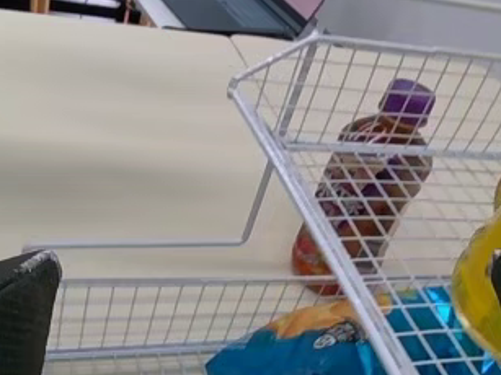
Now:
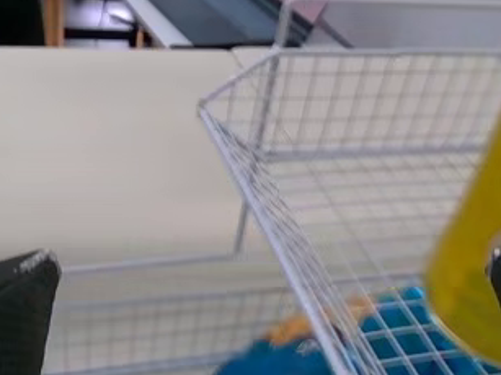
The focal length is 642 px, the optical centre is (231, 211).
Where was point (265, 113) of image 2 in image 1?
[295, 100]
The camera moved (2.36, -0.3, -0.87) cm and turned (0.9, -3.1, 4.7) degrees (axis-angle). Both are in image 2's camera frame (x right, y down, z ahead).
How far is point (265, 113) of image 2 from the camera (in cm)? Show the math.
Same point in image 1: (295, 100)
Lens distortion: small
With the camera's turn undone = (295, 100) rotated by (-0.9, 3.1, -4.7) degrees = (321, 103)
Parallax in x = 321 − 265 = 56 px
Pixels from centre = 321 − 231 = 90 px
Depth = (focal length × move right − pixels from centre × move ahead) ÷ parallax = (642 × 2.36 − 90 × (-0.87)) ÷ 56 = (1515.12 − (-78.3)) ÷ 56 = 1593.42 ÷ 56 = 28.5 cm
